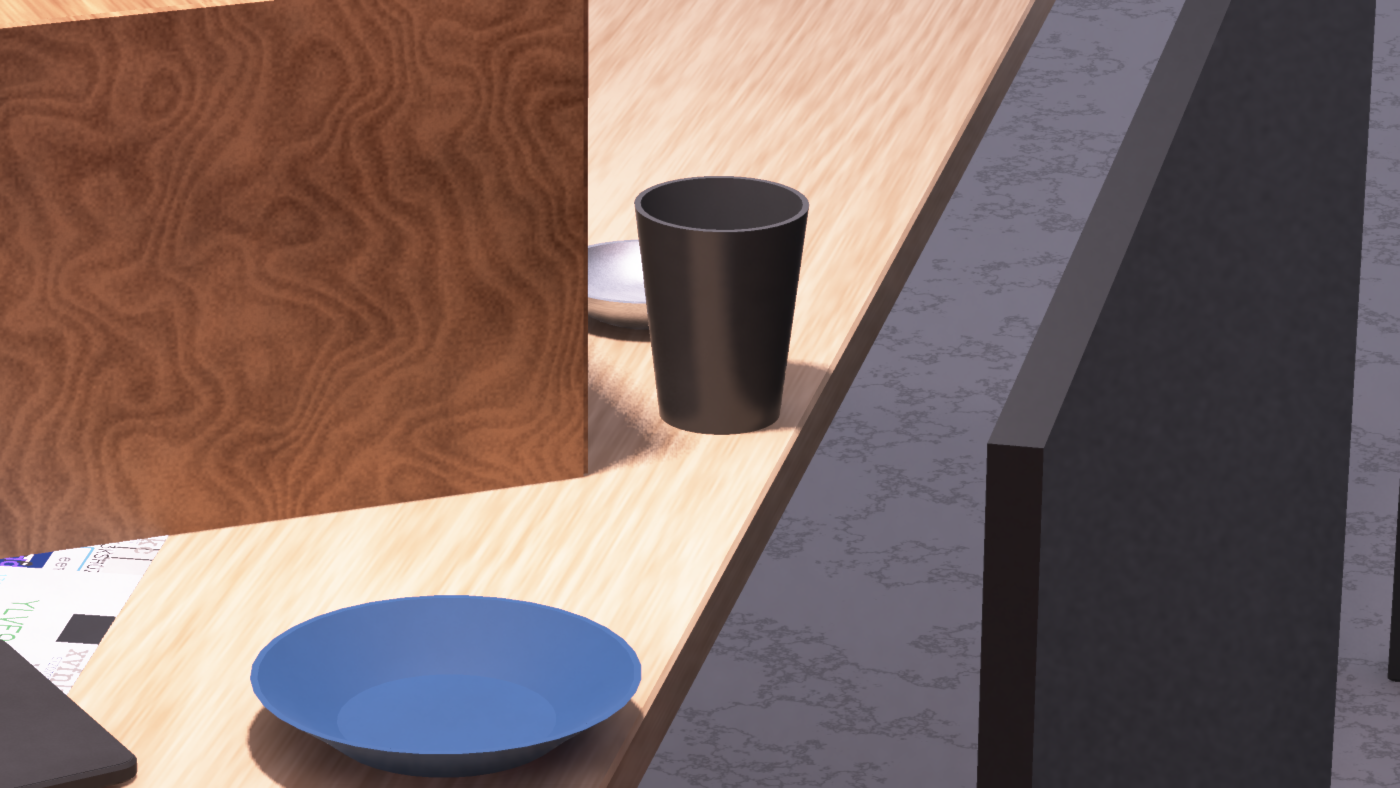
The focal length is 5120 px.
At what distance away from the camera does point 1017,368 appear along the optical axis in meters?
4.613

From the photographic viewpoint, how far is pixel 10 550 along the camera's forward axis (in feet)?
7.300

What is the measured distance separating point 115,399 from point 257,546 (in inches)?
3.56

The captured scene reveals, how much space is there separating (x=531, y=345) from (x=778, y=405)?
0.151 metres

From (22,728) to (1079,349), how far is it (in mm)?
463

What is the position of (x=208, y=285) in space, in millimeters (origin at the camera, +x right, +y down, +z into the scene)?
(-213, -47, 2218)

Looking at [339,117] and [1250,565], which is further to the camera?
[1250,565]

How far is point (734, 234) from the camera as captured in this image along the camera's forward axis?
2324 mm

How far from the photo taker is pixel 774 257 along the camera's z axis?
2.339 metres

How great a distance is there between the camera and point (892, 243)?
2627 millimetres

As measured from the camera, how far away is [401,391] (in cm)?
227.1

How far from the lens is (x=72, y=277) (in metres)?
2.193

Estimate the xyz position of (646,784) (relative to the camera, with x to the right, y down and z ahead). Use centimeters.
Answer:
(-4.0, 28.9, 378.6)

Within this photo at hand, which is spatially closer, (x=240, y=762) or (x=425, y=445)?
(x=240, y=762)

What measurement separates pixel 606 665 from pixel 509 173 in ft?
0.906

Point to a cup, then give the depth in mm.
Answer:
(720, 297), 2339 mm

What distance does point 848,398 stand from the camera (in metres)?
4.538

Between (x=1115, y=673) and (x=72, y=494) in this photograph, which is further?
(x=72, y=494)
